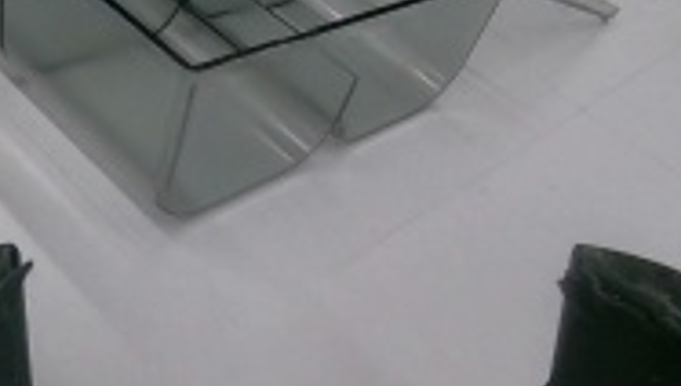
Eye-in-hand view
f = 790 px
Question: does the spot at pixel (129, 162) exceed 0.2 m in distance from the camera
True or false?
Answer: false

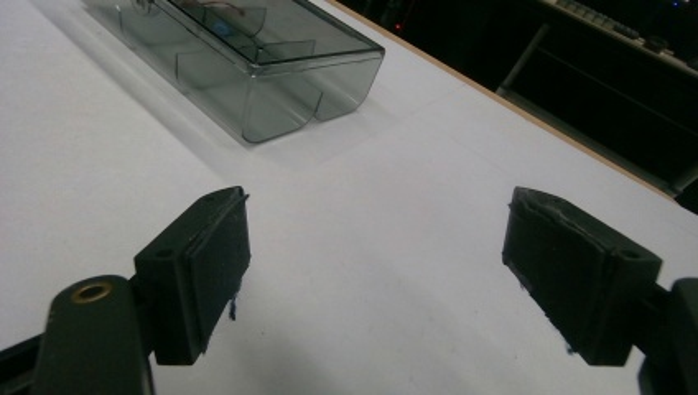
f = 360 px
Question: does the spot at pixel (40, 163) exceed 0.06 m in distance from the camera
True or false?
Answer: true

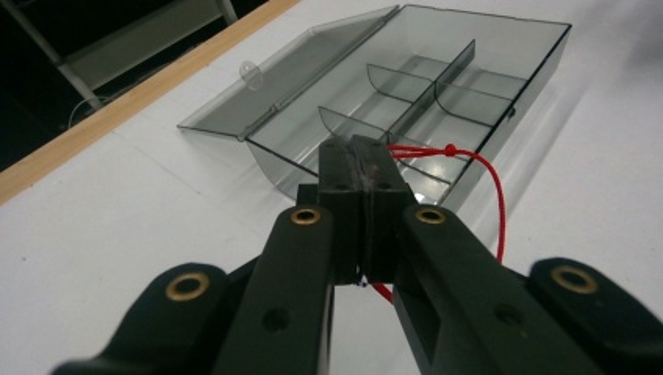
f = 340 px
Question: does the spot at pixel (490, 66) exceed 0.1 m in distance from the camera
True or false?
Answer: true

